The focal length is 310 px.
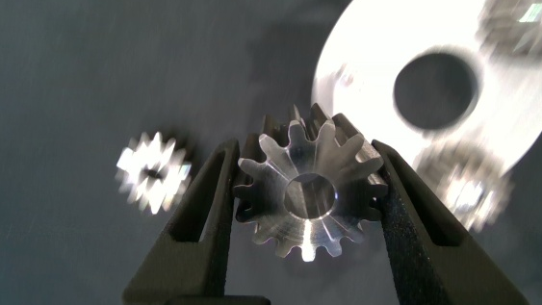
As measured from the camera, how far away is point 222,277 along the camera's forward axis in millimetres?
82

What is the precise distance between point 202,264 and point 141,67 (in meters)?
0.152

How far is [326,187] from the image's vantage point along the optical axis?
104 mm

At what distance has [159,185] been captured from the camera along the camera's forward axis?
0.183 m

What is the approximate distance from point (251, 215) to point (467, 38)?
15.3 cm

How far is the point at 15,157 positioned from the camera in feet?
0.687

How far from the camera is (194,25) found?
0.178m

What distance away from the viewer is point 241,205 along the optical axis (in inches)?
4.07

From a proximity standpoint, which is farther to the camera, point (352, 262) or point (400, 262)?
point (352, 262)

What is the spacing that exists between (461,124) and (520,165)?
0.172 feet

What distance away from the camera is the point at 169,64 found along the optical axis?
18.6cm

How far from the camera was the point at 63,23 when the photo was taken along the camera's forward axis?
0.181 meters

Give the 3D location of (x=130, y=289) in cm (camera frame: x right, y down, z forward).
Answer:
(-2.9, 2.9, 6.5)

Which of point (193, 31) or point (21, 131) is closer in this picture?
point (193, 31)

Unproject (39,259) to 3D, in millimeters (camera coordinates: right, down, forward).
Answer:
(-174, 81, 235)

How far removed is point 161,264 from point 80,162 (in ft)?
0.566

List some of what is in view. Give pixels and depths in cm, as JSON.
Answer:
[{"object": "larger gear", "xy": [306, 193], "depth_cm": 10.8}]

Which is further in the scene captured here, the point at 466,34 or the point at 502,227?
the point at 502,227
